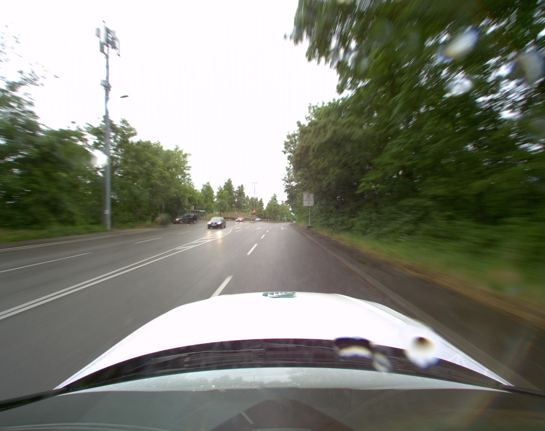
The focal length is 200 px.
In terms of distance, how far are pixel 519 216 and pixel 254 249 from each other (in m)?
8.41

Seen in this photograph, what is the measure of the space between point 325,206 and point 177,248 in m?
11.9

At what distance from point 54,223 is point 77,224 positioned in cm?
216

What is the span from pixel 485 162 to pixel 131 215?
2945 cm

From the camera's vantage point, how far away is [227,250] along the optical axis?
878cm

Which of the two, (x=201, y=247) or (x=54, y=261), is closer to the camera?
(x=54, y=261)

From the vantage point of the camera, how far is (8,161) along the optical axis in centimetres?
1264

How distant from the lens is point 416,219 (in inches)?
332

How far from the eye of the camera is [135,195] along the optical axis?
2534 centimetres

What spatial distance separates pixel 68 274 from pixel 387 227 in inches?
423

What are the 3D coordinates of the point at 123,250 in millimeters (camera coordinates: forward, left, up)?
(9165, 6869, -1585)

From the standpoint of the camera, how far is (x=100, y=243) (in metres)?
11.3

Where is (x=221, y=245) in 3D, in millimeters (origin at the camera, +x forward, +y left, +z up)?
(10278, 2789, -1573)

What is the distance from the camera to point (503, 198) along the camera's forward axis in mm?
6525

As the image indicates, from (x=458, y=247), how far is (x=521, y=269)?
1779 mm

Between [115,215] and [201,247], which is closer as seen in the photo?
[201,247]

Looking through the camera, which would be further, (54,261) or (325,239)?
(325,239)

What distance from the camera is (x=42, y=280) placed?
15.8 ft

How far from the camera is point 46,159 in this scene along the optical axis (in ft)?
43.2

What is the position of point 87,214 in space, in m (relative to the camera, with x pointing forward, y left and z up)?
(18.28, 16.96, -0.01)

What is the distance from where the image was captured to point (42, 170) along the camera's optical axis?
1286cm

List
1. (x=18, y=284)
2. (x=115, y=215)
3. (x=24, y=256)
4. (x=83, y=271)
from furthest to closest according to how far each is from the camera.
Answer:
(x=115, y=215) > (x=24, y=256) > (x=83, y=271) > (x=18, y=284)

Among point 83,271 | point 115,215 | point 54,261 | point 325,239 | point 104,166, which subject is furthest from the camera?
point 115,215
